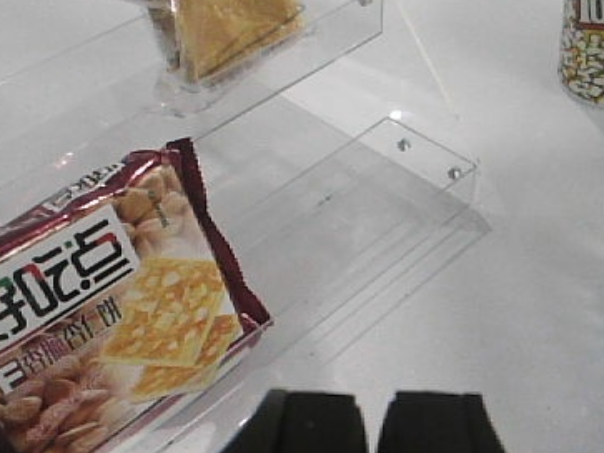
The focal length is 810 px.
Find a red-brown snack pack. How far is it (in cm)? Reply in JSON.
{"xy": [102, 305], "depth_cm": 36.7}
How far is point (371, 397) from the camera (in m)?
0.436
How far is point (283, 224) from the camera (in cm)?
53.0
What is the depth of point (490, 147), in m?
0.581
